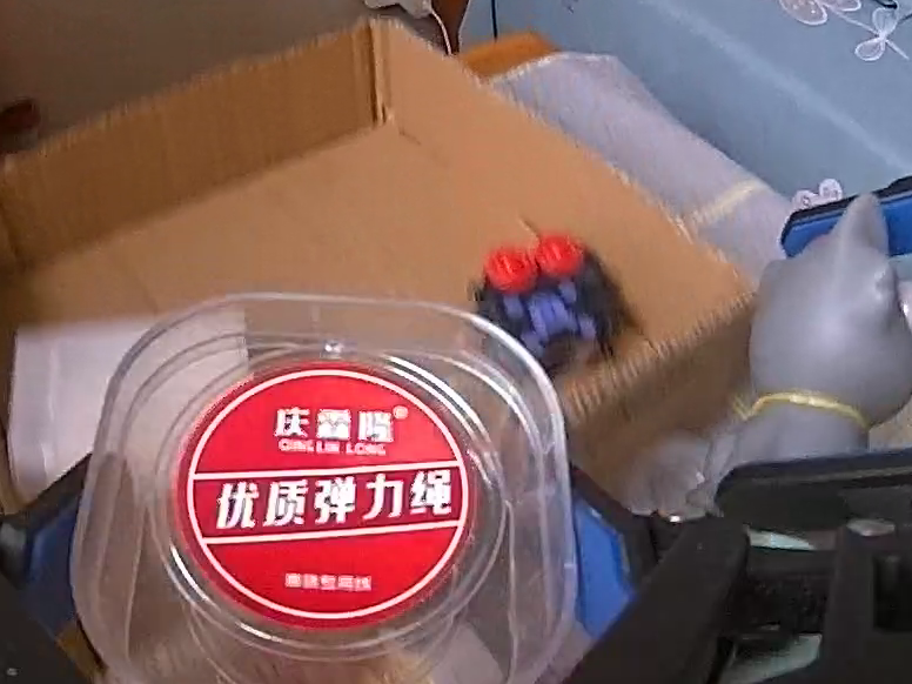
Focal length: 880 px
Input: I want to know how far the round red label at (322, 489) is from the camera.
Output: Looks like 11.0 centimeters.
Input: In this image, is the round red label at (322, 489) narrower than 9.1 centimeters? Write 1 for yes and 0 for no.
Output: 1
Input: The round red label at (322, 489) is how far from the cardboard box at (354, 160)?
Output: Estimated: 34.3 centimeters.
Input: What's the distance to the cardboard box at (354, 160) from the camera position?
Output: Approximately 44.3 centimeters.
